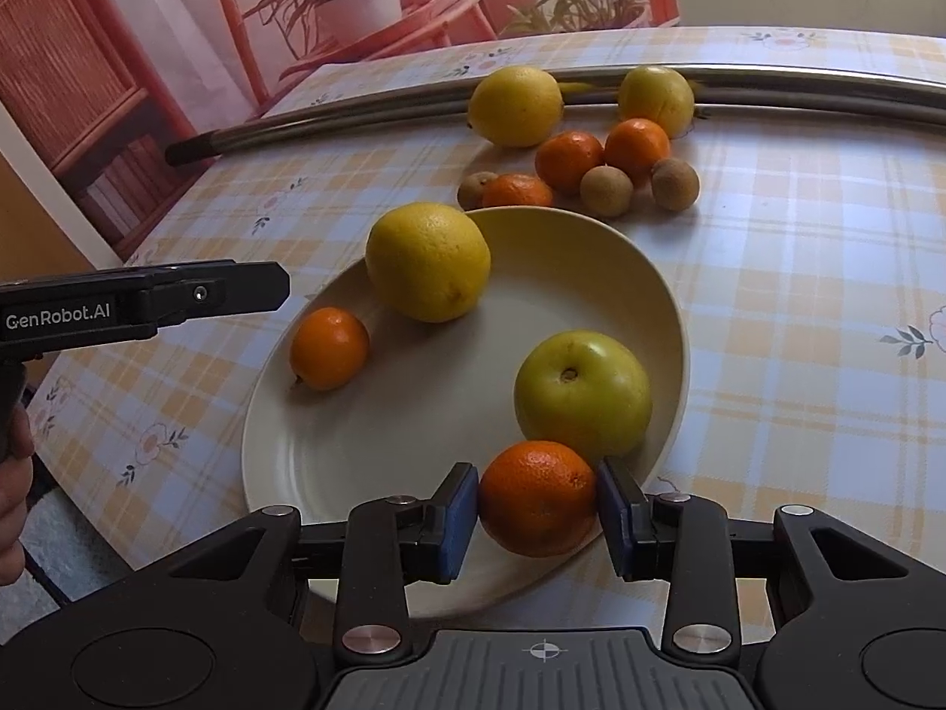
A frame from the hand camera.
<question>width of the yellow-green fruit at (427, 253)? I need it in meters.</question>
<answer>0.057 m</answer>
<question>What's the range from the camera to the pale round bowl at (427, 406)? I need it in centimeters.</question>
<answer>24.1 cm</answer>
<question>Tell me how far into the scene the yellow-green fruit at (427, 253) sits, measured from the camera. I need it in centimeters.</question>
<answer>23.4 cm</answer>
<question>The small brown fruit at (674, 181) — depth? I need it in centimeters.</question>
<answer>26.7 cm</answer>
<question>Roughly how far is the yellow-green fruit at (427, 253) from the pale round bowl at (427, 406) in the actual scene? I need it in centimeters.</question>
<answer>6.6 cm</answer>
